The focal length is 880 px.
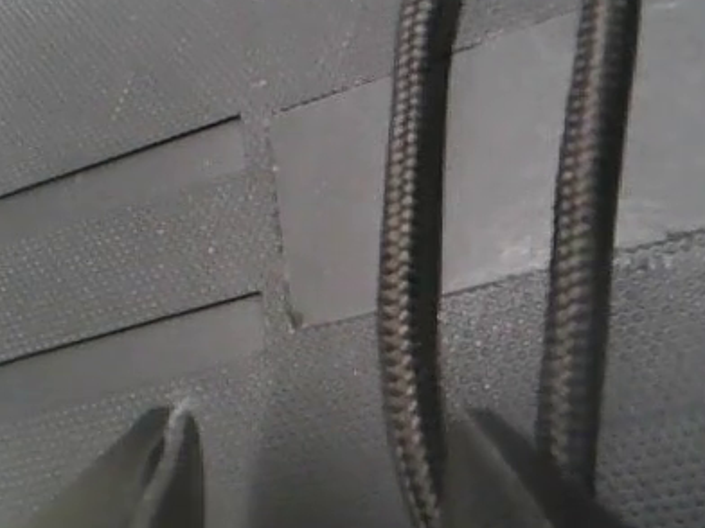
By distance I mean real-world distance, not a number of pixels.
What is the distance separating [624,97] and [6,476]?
0.397 ft

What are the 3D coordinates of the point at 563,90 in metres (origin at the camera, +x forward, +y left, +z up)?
(0.138, -0.032, 0.027)

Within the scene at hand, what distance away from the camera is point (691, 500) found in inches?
4.60

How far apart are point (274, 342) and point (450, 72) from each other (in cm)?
5.3

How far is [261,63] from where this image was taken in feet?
0.518

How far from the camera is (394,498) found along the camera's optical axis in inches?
5.09

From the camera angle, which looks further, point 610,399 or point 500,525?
point 610,399

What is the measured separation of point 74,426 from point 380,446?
0.056m

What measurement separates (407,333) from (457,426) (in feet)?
0.076

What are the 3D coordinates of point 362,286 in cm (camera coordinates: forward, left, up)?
(14.0, -0.2, -0.4)

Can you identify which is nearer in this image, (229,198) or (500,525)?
(500,525)

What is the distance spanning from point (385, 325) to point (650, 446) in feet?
0.134

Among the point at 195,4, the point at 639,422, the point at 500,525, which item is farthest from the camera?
the point at 195,4

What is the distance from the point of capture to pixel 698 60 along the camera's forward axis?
5.19 inches

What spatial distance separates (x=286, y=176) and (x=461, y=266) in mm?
35

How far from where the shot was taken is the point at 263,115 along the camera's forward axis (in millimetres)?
155

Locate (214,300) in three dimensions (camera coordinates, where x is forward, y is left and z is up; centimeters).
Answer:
(14.8, 2.3, -0.6)

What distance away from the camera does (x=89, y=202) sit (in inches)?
6.49

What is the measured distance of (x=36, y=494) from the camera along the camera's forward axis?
0.151m

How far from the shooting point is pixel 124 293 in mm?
156

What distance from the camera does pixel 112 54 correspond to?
172 millimetres

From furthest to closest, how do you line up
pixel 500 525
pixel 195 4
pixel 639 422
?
pixel 195 4
pixel 639 422
pixel 500 525
